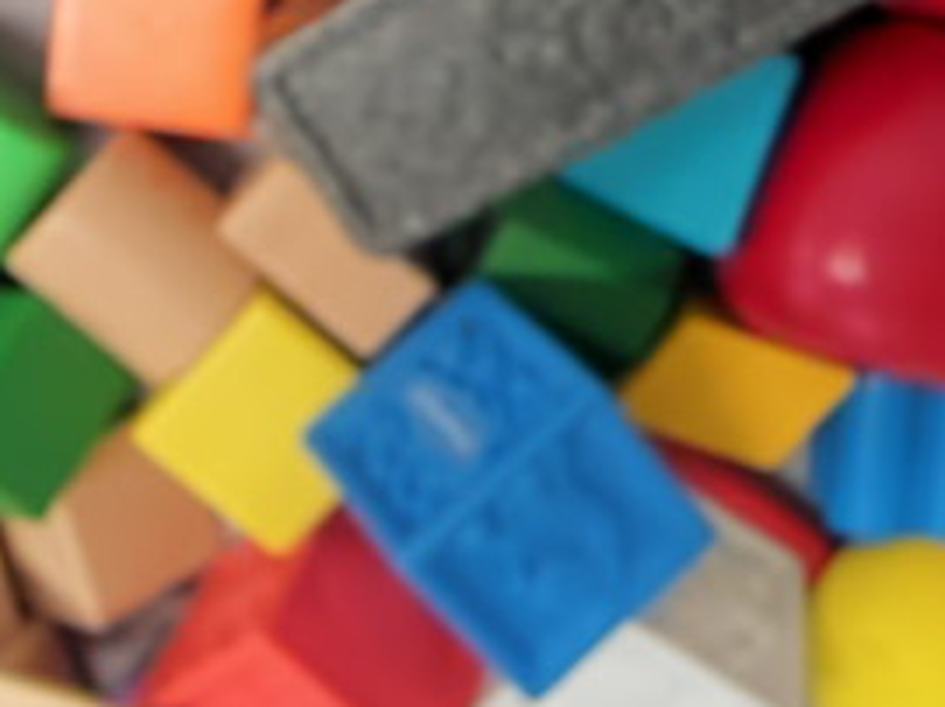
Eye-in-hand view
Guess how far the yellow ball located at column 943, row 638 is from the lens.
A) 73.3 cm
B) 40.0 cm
B)
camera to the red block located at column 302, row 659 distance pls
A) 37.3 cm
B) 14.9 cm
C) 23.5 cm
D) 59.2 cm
A)
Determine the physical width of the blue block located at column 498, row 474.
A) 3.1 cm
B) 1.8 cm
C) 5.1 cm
C)
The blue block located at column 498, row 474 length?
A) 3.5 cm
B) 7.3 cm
B)
